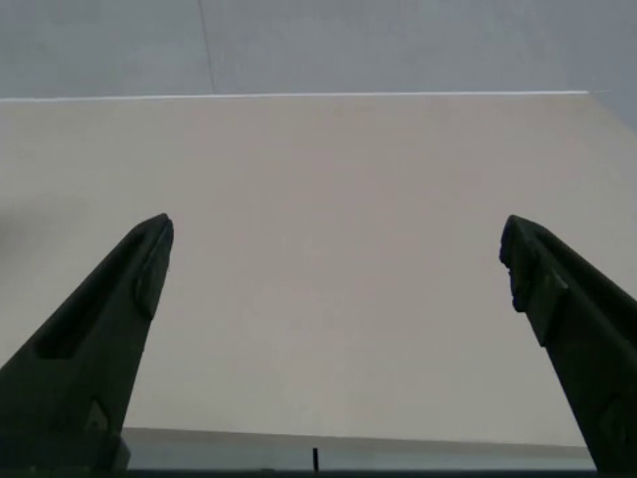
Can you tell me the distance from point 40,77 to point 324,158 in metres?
0.573

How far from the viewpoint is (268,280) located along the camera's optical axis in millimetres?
373

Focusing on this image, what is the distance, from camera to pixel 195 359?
0.322m

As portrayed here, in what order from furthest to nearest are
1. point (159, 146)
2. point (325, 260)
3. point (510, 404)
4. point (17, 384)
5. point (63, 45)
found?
1. point (63, 45)
2. point (159, 146)
3. point (325, 260)
4. point (510, 404)
5. point (17, 384)

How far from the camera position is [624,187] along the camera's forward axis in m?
0.464

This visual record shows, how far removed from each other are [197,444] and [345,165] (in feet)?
1.051

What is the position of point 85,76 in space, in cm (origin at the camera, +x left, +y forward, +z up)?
(39.6, 72.5, 27.7)

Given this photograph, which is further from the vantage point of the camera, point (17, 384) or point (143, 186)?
point (143, 186)

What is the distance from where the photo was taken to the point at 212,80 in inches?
28.38

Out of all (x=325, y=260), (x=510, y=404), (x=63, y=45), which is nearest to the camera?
(x=510, y=404)

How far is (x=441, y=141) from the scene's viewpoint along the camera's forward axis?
0.530 m

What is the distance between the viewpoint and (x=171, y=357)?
323 millimetres

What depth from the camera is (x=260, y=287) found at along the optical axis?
0.368m

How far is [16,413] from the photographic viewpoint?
62mm

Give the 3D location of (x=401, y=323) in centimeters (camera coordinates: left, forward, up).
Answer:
(-6.5, 34.4, -6.6)

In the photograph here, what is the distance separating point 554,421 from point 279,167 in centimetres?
34.8

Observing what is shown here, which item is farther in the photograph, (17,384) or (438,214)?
(438,214)

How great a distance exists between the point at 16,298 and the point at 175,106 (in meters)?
0.349

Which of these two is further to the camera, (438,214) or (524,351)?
(438,214)

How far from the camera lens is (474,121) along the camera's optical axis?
0.567 m

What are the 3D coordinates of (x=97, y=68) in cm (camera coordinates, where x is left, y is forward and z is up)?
(37.4, 72.1, 28.9)

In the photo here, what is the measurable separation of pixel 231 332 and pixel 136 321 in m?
0.252

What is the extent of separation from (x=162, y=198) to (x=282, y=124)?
0.647 ft
